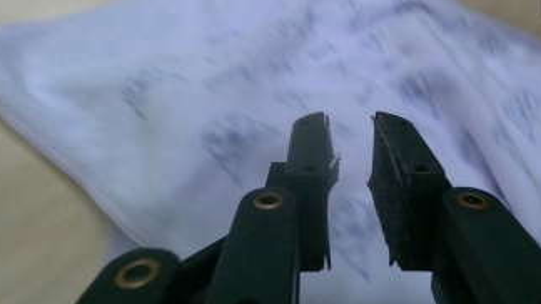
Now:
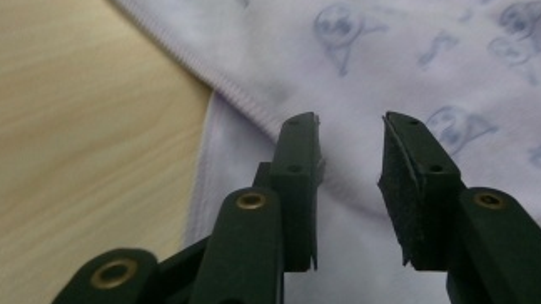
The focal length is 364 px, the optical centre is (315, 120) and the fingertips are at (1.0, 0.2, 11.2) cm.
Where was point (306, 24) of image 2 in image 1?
[206, 127]
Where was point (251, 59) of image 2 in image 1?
[145, 180]
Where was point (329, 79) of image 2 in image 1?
[225, 190]
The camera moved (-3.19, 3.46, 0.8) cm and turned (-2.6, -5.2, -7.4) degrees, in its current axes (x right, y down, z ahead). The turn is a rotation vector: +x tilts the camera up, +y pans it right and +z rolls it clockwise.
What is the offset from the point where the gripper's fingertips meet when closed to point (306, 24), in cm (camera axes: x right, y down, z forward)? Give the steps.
In image 1: (206, 127)
Lens distortion: small
Corrected for the turn = (206, 127) rotated by (2.6, 5.2, 7.4) degrees = (242, 99)
Disparity in y = 99 − 24 = 75 px
Pixels from centre = 99 − 120 = -21 px
Depth = (focal length × move down − pixels from centre × move ahead) / disparity = (364 × 3.46 − (-21) × 0.8) / 75 = (1259.44 − (-16.8)) / 75 = 1276.24 / 75 = 17.0 cm
Right of the camera = (x − centre x) × depth / focal length = (306 − 315) × 17.0 / 364 = -0.4 cm
Down from the camera = (y − centre y) × depth / focal length = (24 − 120) × 17.0 / 364 = -4.5 cm
From the fingertips = (right, down, depth) − fingertips = (-0.4, -4.5, 17.0) − (1.0, 0.2, 11.2) = (-1.4, -4.7, 5.8) cm
Between the fingers? no
